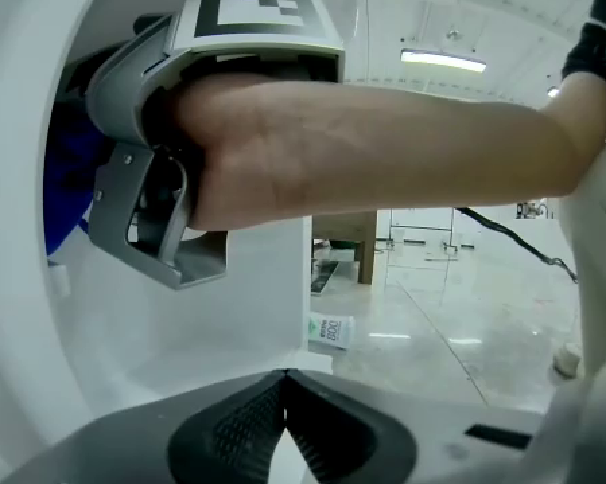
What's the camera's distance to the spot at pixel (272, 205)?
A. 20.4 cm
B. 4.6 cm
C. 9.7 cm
C
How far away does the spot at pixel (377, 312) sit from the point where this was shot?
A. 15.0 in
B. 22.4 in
B
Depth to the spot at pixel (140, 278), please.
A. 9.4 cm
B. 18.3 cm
B
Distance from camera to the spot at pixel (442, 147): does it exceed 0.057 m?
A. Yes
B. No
A
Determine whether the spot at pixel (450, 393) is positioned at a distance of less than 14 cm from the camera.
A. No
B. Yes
A
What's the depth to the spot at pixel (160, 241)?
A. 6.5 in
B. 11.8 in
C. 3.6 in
C
